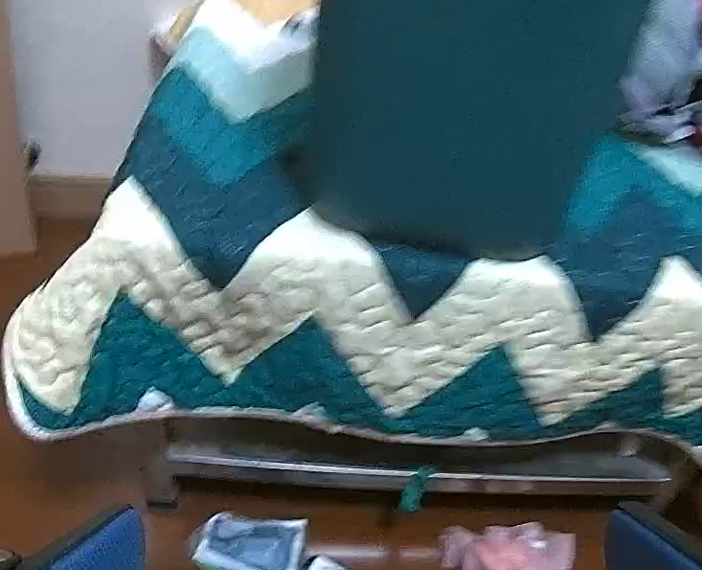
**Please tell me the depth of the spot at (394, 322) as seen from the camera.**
Approx. 53.0 cm.

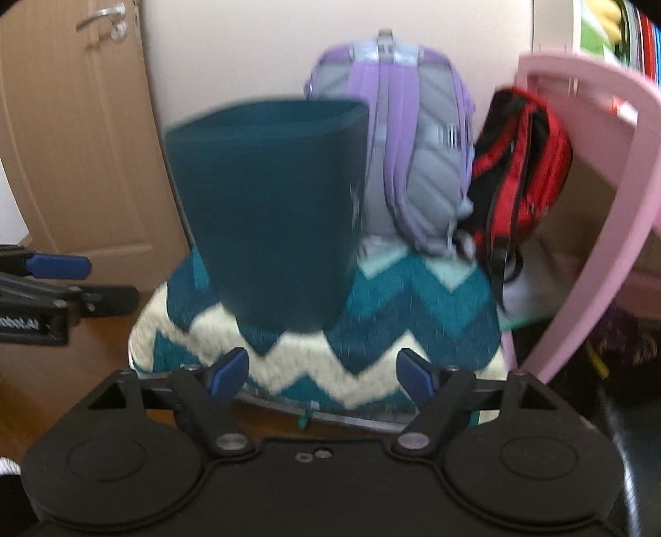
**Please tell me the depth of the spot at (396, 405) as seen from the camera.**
Approx. 49.6 cm.

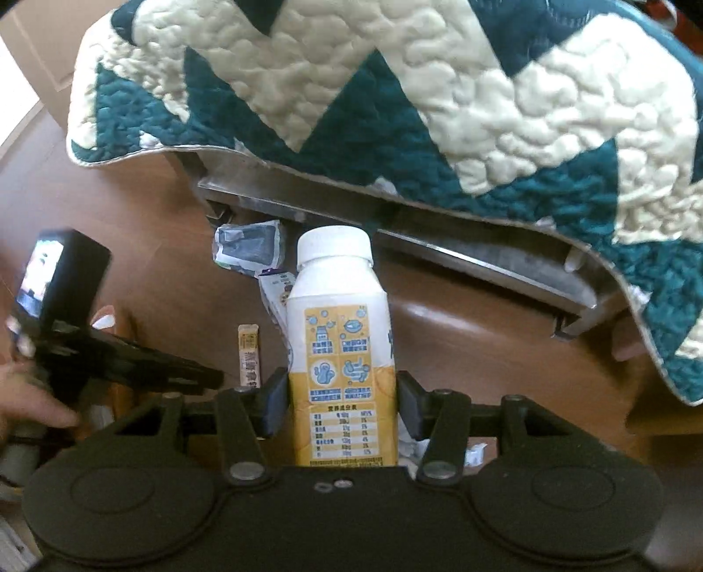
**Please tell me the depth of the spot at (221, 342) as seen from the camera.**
Approx. 43.6 cm.

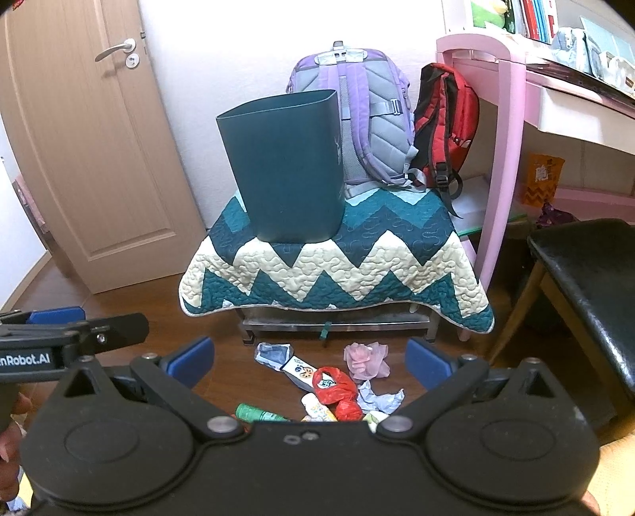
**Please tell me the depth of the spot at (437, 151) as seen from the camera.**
Approx. 65.1 cm.

